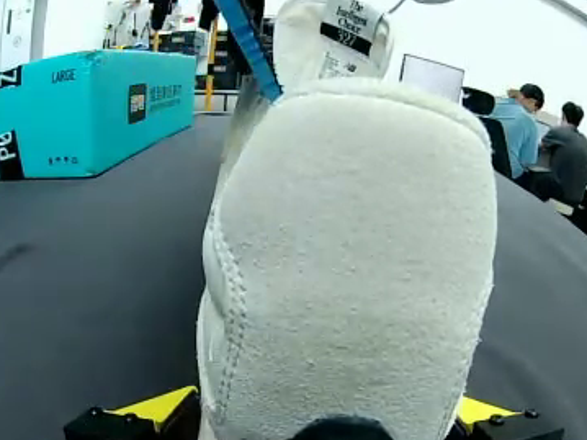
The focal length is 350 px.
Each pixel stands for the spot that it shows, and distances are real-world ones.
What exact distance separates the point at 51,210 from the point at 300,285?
328 mm

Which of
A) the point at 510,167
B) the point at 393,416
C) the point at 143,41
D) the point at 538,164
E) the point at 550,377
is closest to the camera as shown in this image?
the point at 393,416

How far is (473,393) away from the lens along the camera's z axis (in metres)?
0.132

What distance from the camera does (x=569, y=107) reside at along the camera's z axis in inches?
78.84

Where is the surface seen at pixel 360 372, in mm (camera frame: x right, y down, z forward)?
(12, 27, 57)

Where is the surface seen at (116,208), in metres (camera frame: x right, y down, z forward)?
(-0.164, -0.015, 0.292)

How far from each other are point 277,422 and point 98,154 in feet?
1.358

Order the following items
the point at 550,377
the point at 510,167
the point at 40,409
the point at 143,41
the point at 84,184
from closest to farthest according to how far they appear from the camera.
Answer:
the point at 40,409 → the point at 550,377 → the point at 84,184 → the point at 510,167 → the point at 143,41

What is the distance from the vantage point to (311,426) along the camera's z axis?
0.187ft

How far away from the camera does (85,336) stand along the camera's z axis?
14.7 centimetres

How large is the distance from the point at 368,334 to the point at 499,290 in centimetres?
21.5

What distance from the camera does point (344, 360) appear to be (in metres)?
0.057

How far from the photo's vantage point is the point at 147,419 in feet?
0.226

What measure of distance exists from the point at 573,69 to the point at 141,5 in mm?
4563

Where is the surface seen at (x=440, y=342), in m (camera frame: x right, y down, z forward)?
(0.027, 0.022, 0.056)

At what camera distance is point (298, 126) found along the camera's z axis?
61 mm

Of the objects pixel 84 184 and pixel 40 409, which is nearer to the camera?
pixel 40 409

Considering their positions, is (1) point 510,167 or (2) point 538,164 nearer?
(1) point 510,167

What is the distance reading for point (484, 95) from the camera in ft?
5.849

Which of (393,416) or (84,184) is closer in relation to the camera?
(393,416)

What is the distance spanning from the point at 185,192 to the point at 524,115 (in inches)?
90.02

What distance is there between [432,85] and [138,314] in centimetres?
324.2

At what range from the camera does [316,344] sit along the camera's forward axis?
0.191 ft
